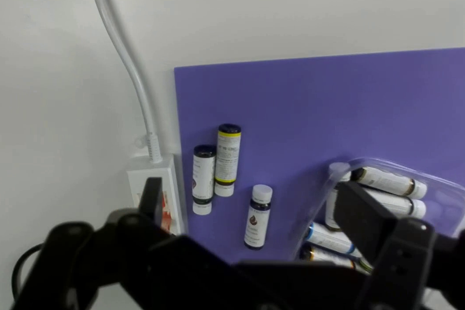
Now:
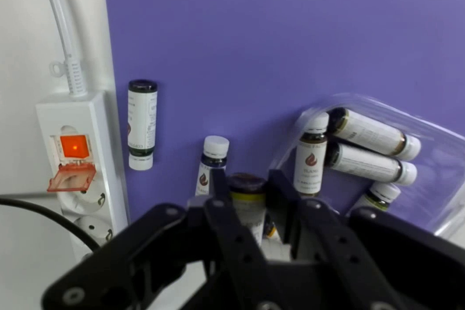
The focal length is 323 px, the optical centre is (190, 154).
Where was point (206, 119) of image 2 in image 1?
[253, 172]
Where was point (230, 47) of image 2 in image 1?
[272, 119]
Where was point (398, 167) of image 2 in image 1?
[410, 204]
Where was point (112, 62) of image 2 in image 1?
[179, 133]
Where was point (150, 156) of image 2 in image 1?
[210, 204]
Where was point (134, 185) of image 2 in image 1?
[194, 225]
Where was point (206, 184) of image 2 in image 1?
[255, 224]
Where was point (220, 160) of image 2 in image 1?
[266, 204]
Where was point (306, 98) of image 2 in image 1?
[332, 153]
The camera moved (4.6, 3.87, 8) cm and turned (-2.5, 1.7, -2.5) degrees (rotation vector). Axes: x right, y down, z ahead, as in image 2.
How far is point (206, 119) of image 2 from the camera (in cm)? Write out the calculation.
Match in image 1: (253, 172)
Lens distortion: small
With the camera's turn undone = (253, 172) rotated by (2.5, -1.7, 2.5) degrees = (242, 160)
Disparity in y = 160 − 119 = 41 px
Pixels from centre = 160 − 154 = 6 px
Depth = (focal length × move down − pixels from centre × move ahead) ÷ disparity = (323 × 3.87 − 6 × 8) ÷ 41 = (1250.01 − 48) ÷ 41 = 1202.01 ÷ 41 = 29.3 cm
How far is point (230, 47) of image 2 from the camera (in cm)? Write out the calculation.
Match in image 1: (272, 119)
Lens distortion: small
With the camera's turn undone = (272, 119) rotated by (2.5, -1.7, 2.5) degrees = (264, 108)
Disparity in y = 108 − 47 = 61 px
Pixels from centre = 108 − 154 = -46 px
Depth = (focal length × move down − pixels from centre × move ahead) ÷ disparity = (323 × 3.87 − (-46) × 8) ÷ 61 = (1250.01 − (-368)) ÷ 61 = 1618.01 ÷ 61 = 26.5 cm
